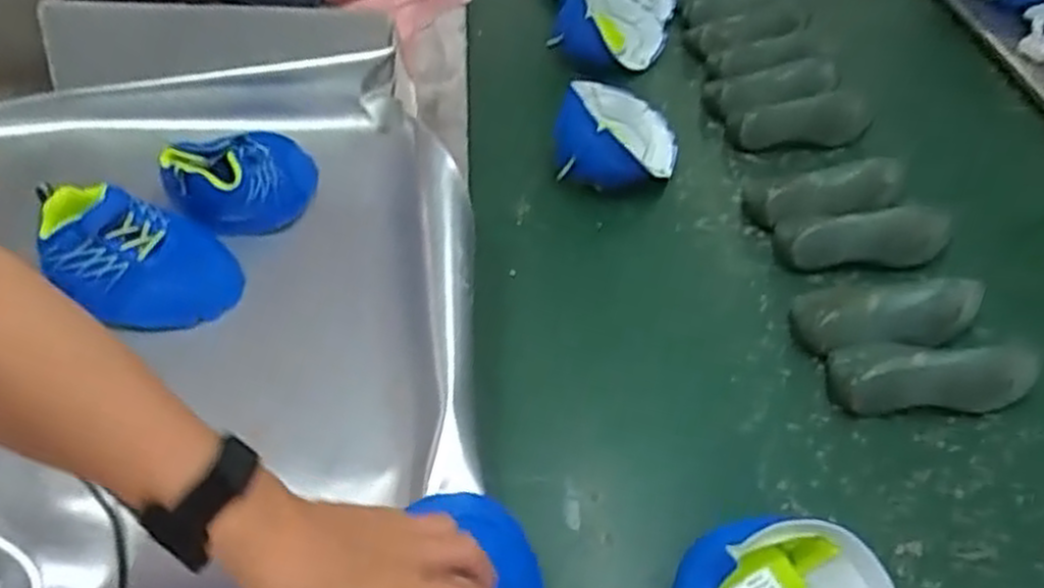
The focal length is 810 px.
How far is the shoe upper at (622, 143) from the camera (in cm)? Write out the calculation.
Edges: (553, 139), (675, 139)
Actual span ≈ 14.5 cm
Span in the image = 675 - 553 = 122 px
Depth = focal length · actual span / span in the image = 810 · 14.5 / 122 = 96.3 cm
